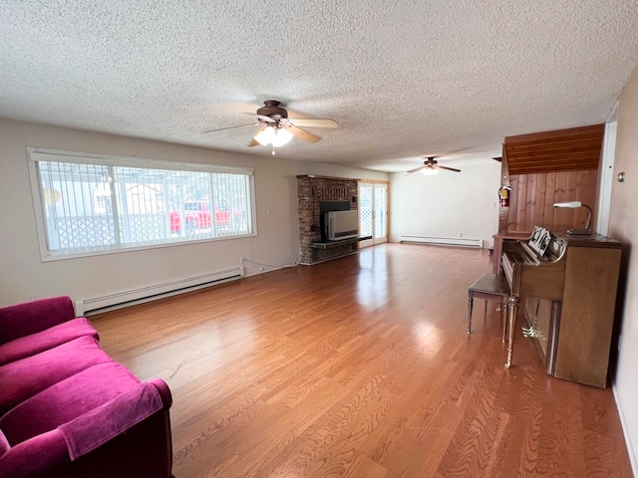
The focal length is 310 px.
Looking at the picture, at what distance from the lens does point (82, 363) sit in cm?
178

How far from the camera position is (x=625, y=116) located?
2338 millimetres

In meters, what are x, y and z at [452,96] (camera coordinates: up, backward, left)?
(1.21, -2.61, -1.12)

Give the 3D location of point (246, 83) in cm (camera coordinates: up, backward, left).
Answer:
(114, -226, 53)

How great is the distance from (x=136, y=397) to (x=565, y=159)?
529 centimetres

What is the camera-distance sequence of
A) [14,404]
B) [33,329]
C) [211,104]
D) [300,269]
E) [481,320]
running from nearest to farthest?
[14,404] → [33,329] → [211,104] → [481,320] → [300,269]

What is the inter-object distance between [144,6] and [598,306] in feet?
10.4

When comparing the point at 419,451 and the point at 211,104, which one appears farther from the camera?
the point at 211,104

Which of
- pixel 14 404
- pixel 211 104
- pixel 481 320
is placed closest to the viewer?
pixel 14 404

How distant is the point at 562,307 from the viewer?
86.4 inches

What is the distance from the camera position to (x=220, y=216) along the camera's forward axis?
5152 millimetres

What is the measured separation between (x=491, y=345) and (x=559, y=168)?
3.06m

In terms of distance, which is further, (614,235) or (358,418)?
(614,235)

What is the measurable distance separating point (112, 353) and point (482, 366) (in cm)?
316

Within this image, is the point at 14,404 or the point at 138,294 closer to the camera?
the point at 14,404

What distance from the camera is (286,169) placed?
6.17m

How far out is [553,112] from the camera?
121 inches

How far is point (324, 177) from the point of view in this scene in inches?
263

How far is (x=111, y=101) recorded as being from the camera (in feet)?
8.52

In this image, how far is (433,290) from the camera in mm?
4500

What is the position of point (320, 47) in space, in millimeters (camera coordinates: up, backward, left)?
(1100, -1771, -9)

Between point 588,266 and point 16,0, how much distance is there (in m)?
3.44

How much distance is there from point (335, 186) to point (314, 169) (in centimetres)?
66
